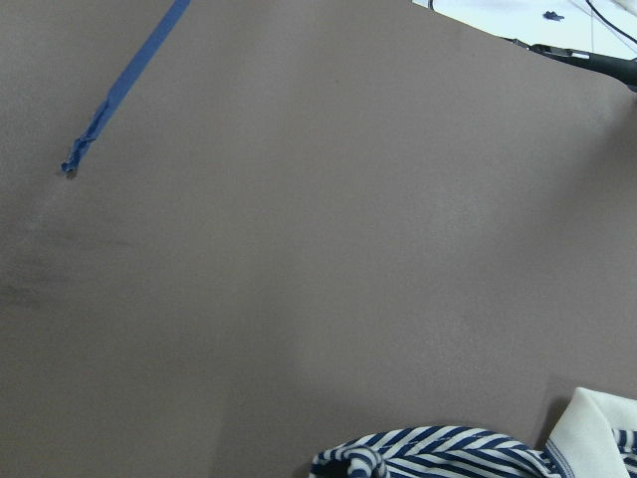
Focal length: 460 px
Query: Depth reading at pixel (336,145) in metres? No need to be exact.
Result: It's roughly 0.30 meters from the lens.
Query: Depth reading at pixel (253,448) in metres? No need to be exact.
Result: It's roughly 0.21 meters from the lens.
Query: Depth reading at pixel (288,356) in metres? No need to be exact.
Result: It's roughly 0.23 meters from the lens.
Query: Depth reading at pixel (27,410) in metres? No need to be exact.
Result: It's roughly 0.20 meters from the lens.
